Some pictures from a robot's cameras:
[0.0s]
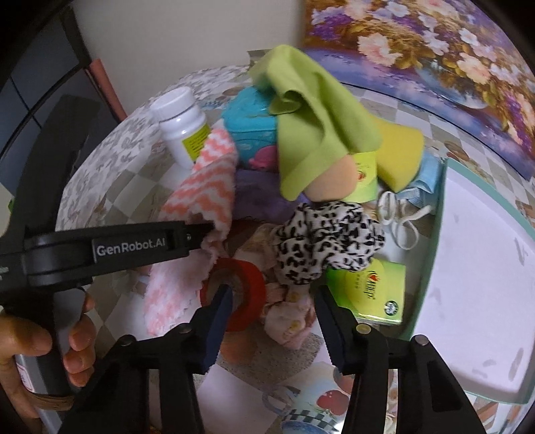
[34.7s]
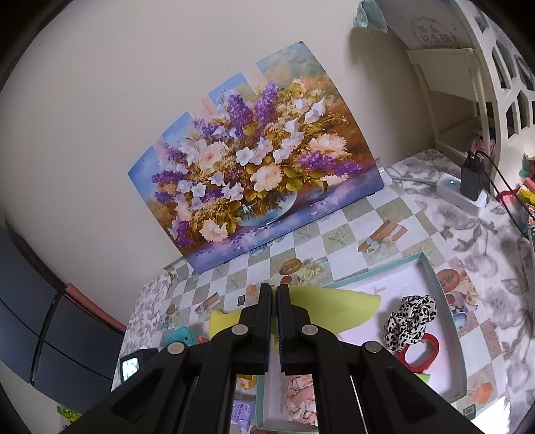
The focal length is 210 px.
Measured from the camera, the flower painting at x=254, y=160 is 43.8 cm away.
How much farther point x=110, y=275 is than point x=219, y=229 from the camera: 32.5 cm.
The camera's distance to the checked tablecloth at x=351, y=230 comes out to 40.1 cm.
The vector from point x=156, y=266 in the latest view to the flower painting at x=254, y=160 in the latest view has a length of 63.7 cm.
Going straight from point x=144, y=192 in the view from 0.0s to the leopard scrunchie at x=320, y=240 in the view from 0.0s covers 24.7 cm.
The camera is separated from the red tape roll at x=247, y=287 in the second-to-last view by 12.7 cm.
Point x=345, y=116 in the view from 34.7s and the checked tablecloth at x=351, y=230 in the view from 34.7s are 24.5 cm apart.
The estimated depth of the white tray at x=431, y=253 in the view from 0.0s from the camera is 13.4 cm.
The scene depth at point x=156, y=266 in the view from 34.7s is 77.1 cm.
